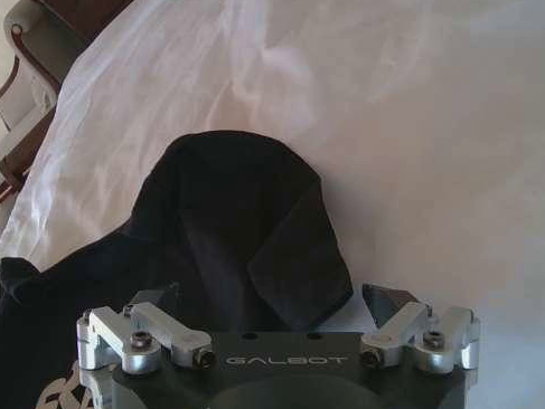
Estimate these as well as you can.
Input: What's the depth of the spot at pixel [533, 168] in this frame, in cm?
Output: Roughly 22.4 centimeters.
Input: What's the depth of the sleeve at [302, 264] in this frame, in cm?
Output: Roughly 24.3 centimeters.
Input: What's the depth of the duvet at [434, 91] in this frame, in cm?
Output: Roughly 30.0 centimeters.
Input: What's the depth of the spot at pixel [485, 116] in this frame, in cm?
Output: Roughly 26.4 centimeters.
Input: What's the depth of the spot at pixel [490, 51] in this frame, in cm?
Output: Roughly 28.6 centimeters.
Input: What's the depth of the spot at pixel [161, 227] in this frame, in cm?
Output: Roughly 37.1 centimeters.
